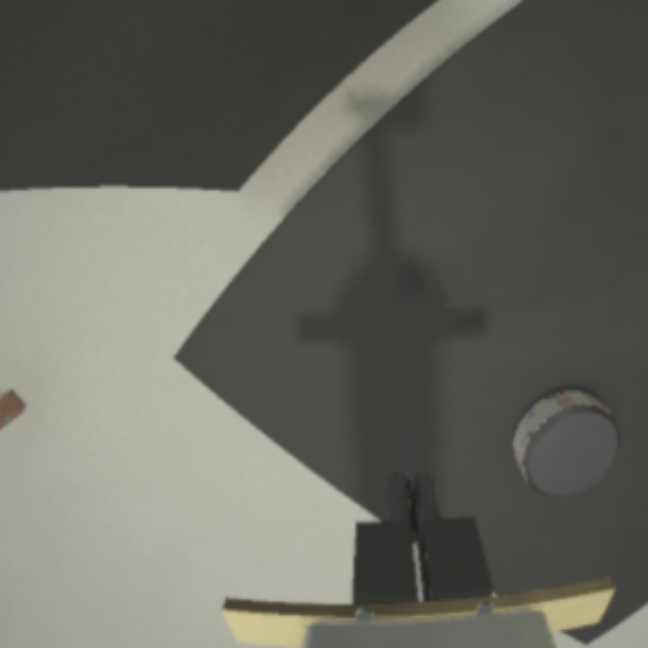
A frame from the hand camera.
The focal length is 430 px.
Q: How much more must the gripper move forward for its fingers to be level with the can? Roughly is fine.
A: I'd say 11cm.
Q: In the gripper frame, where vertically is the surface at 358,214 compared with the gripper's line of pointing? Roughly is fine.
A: Roughly 11cm up.
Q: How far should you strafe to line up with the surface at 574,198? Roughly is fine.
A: Estimate: 13cm right.
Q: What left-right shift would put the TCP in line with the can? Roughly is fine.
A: Roughly 13cm right for the can.
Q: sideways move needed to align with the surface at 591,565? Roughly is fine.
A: It's 22cm right.
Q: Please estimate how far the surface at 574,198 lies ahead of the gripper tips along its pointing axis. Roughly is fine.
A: 15cm.
